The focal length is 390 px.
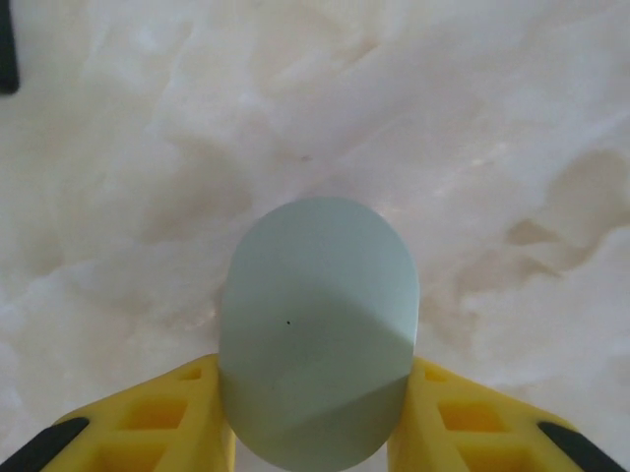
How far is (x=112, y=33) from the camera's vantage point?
0.109 metres

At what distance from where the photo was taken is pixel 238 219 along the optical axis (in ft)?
0.366

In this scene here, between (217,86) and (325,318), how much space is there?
73mm

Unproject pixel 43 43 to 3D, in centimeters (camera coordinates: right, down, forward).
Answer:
(-7.6, -5.6, 11.0)

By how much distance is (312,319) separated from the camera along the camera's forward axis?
0.078 m

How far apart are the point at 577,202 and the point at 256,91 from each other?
9.7 cm

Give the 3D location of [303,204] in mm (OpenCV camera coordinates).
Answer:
(-1, -7, 81)

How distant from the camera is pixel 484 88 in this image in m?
0.108

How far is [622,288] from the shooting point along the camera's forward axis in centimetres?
11.0

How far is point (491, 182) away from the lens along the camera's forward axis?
0.109 meters

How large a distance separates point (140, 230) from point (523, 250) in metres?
0.111

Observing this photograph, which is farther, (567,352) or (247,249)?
(567,352)

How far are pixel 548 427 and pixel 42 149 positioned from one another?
13.8 centimetres

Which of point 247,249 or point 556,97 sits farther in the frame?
point 556,97

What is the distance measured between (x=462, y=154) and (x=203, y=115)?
7.4cm

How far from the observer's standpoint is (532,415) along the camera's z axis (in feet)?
0.208

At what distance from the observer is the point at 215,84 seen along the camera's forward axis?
0.110m

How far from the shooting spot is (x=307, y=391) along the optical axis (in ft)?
0.256

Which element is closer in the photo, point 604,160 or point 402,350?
point 402,350

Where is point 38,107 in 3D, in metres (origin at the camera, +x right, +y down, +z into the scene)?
(-0.078, -0.038, 0.111)
